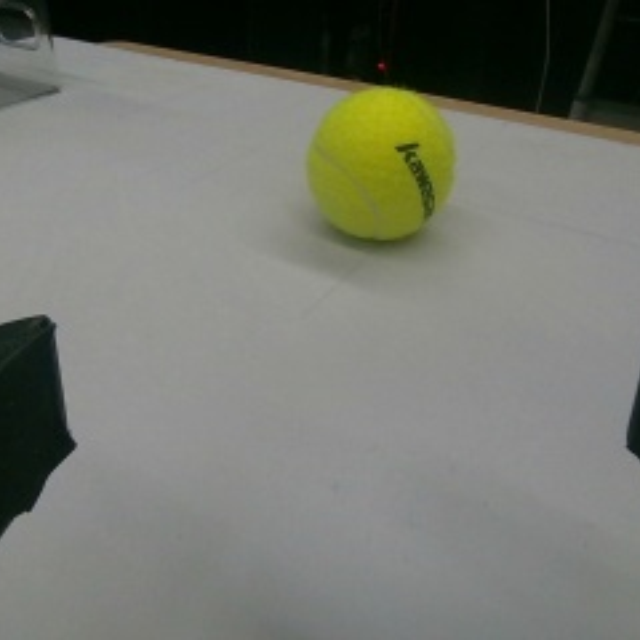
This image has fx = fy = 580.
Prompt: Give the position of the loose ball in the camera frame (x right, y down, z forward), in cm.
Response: 3.4, -6.2, 23.2

